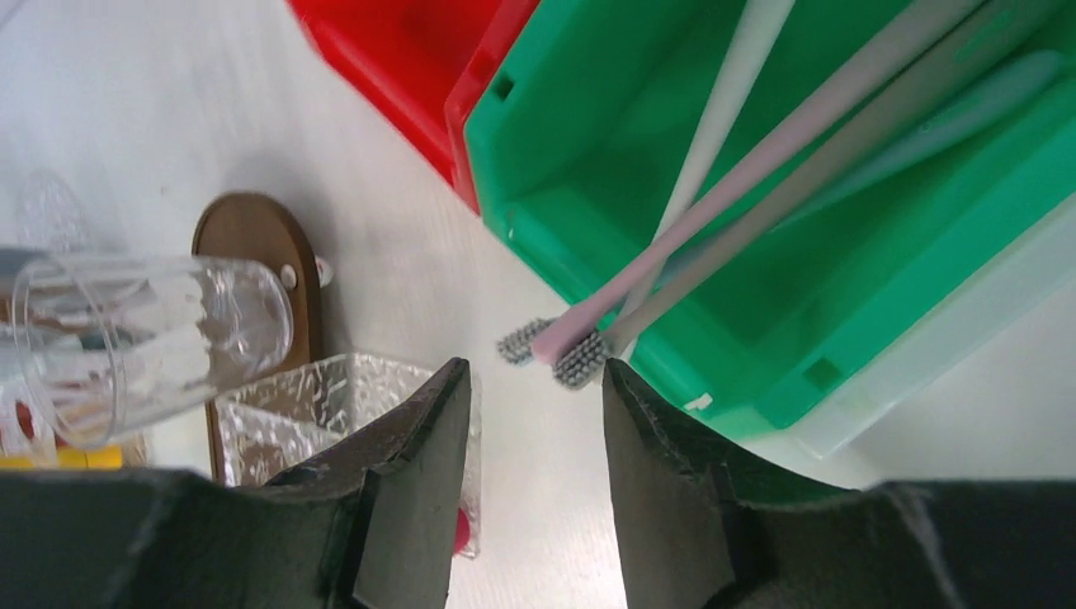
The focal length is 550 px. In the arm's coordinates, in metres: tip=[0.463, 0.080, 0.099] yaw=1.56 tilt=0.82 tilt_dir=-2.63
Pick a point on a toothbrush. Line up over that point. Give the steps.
Toothbrush: at (966, 53)
Where the gripper would land: (568, 348)
Error right in the image ≈ 0.097 m
Error up in the image ≈ 0.085 m
Image right, in the arm's axes = (cos(yaw), sin(yaw)) = (cos(1.56), sin(1.56)) = (0.011, 1.000)
Image up, in the arm's axes = (-sin(yaw), cos(yaw)) = (-1.000, 0.011)
Move = error right * image right + error up * image up = 0.097 * (0.011, 1.000) + 0.085 * (-1.000, 0.011) = (-0.084, 0.098) m
Target = tip + move = (0.463, 0.080) + (-0.084, 0.098) = (0.379, 0.178) m
Distance to move = sqrt((-0.084)^2 + 0.098^2) = 0.129 m
Lined up already (within 0.02 m)? 0.129 >= 0.02, so no
